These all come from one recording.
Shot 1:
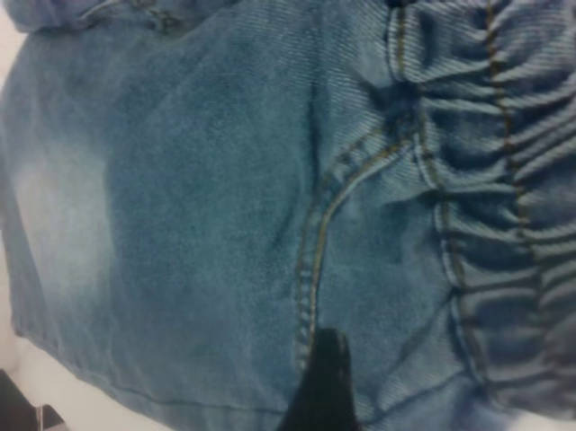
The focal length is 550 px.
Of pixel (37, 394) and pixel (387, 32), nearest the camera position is pixel (387, 32).
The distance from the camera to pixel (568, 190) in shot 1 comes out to 127 mm.
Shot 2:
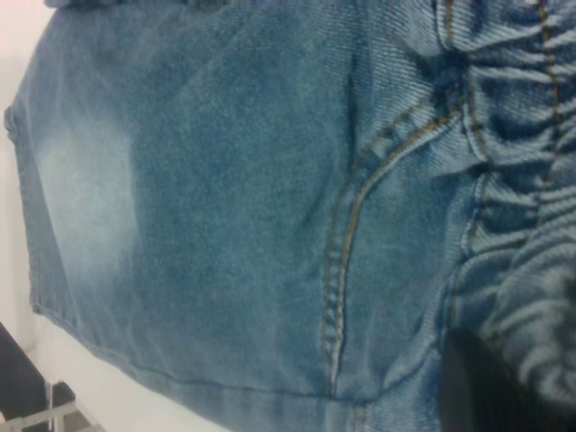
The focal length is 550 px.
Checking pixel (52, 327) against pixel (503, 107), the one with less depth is pixel (503, 107).
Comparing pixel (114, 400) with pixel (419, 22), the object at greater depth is pixel (114, 400).
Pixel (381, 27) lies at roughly 157 mm from the camera.
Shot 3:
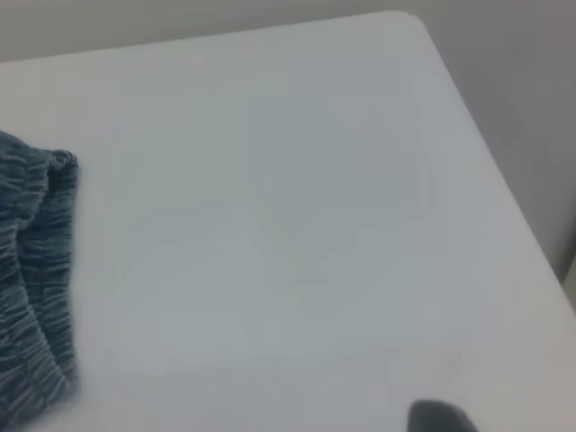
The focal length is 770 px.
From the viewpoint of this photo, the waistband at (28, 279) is 535 mm away.
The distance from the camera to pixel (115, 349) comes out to 498 mm.
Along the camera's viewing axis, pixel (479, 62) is 933 mm out.
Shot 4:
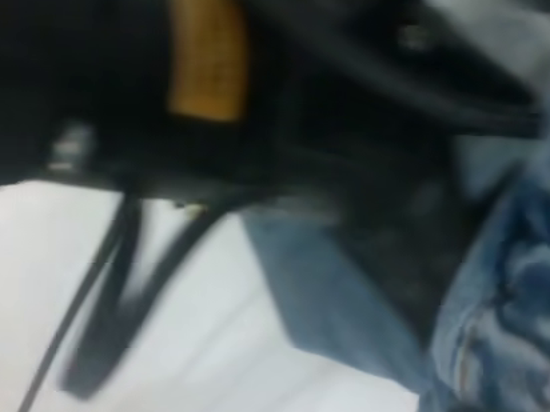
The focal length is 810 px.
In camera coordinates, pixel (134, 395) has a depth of 466 mm.
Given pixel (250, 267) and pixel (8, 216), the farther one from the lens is pixel (8, 216).
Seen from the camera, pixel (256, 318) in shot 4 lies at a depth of 405 mm.
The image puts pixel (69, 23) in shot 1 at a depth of 296 mm.
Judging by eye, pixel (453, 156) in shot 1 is 143 mm from the camera.
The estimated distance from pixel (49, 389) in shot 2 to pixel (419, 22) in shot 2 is 479 mm.
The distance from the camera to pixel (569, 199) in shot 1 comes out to 127 mm.
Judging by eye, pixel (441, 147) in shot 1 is 144 mm from the camera.
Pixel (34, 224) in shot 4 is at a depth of 596 mm.
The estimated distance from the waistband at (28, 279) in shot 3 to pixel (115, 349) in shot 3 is 89 mm.
